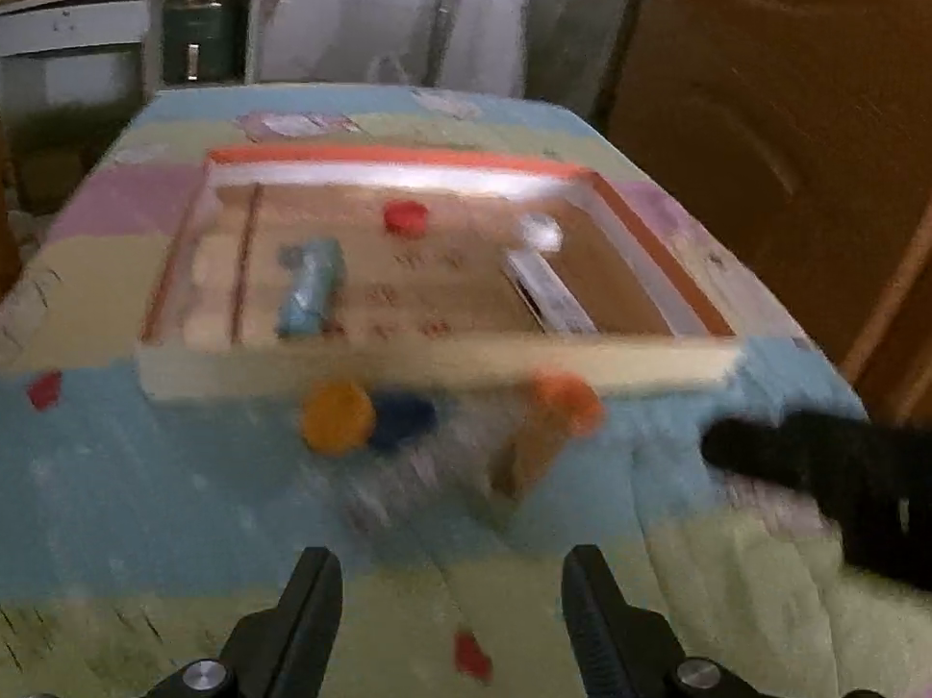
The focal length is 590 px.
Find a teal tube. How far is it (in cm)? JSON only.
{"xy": [310, 289], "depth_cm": 28.7}
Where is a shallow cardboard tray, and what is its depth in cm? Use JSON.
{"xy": [425, 373], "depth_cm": 25.6}
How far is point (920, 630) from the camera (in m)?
0.208
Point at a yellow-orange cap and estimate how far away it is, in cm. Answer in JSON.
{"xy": [336, 416], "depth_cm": 23.1}
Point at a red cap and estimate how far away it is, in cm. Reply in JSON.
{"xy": [406, 217], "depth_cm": 35.5}
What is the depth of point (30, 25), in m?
1.070
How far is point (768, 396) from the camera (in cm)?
31.6
